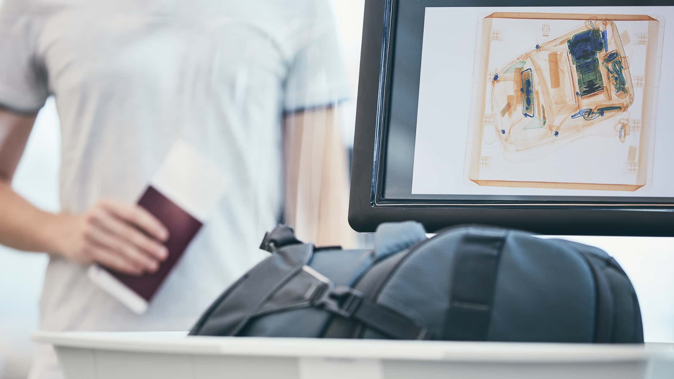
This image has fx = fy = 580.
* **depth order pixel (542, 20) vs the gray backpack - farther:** Pixel (542, 20).
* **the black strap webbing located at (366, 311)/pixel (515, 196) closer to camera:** The black strap webbing located at (366, 311).
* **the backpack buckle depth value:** 60.8 centimetres.
